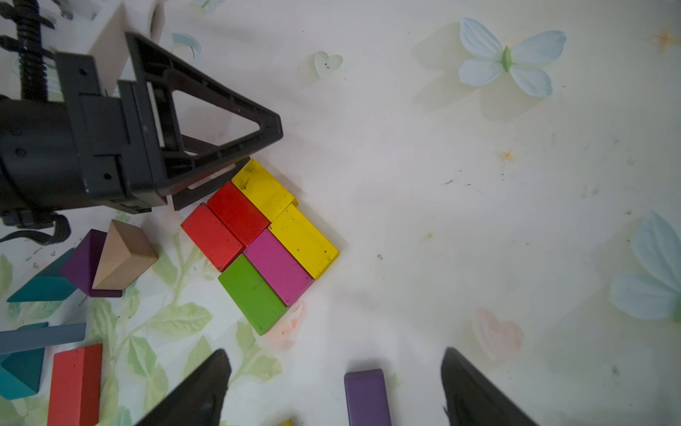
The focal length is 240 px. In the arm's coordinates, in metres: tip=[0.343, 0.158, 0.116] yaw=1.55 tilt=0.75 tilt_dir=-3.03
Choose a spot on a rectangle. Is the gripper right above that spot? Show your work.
Rectangle: pixel (256, 299)
Where the gripper would land: (351, 326)
Error right in the image ≈ -0.076 m
Error up in the image ≈ 0.018 m
Image right, in the arm's axes = (cos(yaw), sin(yaw)) = (cos(1.55), sin(1.55)) = (0.021, 1.000)
Image up, in the arm's axes = (-sin(yaw), cos(yaw)) = (-1.000, 0.021)
Move = error right * image right + error up * image up = -0.076 * (0.021, 1.000) + 0.018 * (-1.000, 0.021) = (-0.020, -0.076) m
New position = tip + move = (0.343, 0.158) + (-0.020, -0.076) = (0.323, 0.082) m
Distance to move = sqrt((-0.020)^2 + (-0.076)^2) = 0.079 m
Lined up (within 0.02 m)? 0.079 >= 0.02, so no
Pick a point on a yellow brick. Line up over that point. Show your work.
Yellow brick: pixel (315, 253)
Where the gripper would land: (351, 326)
Error right in the image ≈ -0.028 m
Error up in the image ≈ 0.053 m
Image right, in the arm's axes = (cos(yaw), sin(yaw)) = (cos(1.55), sin(1.55)) = (0.021, 1.000)
Image up, in the arm's axes = (-sin(yaw), cos(yaw)) = (-1.000, 0.021)
Move = error right * image right + error up * image up = -0.028 * (0.021, 1.000) + 0.053 * (-1.000, 0.021) = (-0.054, -0.027) m
New position = tip + move = (0.343, 0.158) + (-0.054, -0.027) = (0.289, 0.131) m
Distance to move = sqrt((-0.054)^2 + (-0.027)^2) = 0.060 m
Lined up before the move (within 0.02 m)? 0.060 >= 0.02, so no
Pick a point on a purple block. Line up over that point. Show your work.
Purple block: pixel (287, 277)
Where the gripper would land: (351, 326)
Error right in the image ≈ -0.052 m
Error up in the image ≈ 0.035 m
Image right, in the arm's axes = (cos(yaw), sin(yaw)) = (cos(1.55), sin(1.55)) = (0.021, 1.000)
Image up, in the arm's axes = (-sin(yaw), cos(yaw)) = (-1.000, 0.021)
Move = error right * image right + error up * image up = -0.052 * (0.021, 1.000) + 0.035 * (-1.000, 0.021) = (-0.036, -0.051) m
New position = tip + move = (0.343, 0.158) + (-0.036, -0.051) = (0.307, 0.107) m
Distance to move = sqrt((-0.036)^2 + (-0.051)^2) = 0.062 m
Lined up before the move (within 0.02 m)? 0.062 >= 0.02, so no
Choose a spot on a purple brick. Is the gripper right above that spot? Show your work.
Purple brick: pixel (365, 383)
Where the gripper would land: (351, 326)
Error right in the image ≈ 0.012 m
Error up in the image ≈ -0.036 m
Image right, in the arm's axes = (cos(yaw), sin(yaw)) = (cos(1.55), sin(1.55)) = (0.021, 1.000)
Image up, in the arm's axes = (-sin(yaw), cos(yaw)) = (-1.000, 0.021)
Move = error right * image right + error up * image up = 0.012 * (0.021, 1.000) + (-0.036) * (-1.000, 0.021) = (0.036, 0.011) m
New position = tip + move = (0.343, 0.158) + (0.036, 0.011) = (0.379, 0.169) m
Distance to move = sqrt(0.036^2 + 0.011^2) = 0.038 m
Lined up (within 0.02 m)? 0.038 >= 0.02, so no
